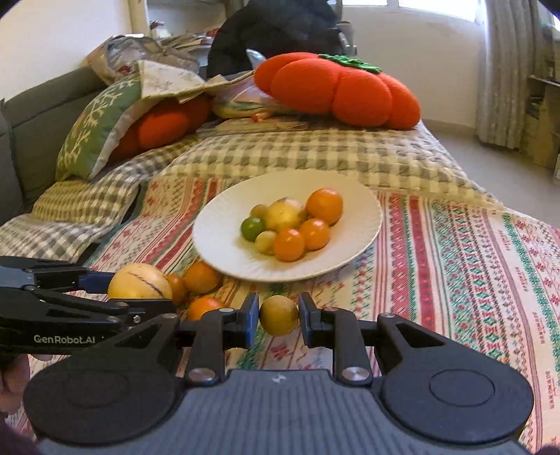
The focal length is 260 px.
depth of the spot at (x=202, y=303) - 216 millimeters.
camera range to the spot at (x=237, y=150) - 425 millimeters.
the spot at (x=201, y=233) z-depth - 287 millimeters.
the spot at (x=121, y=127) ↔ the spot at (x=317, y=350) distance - 584 millimeters.
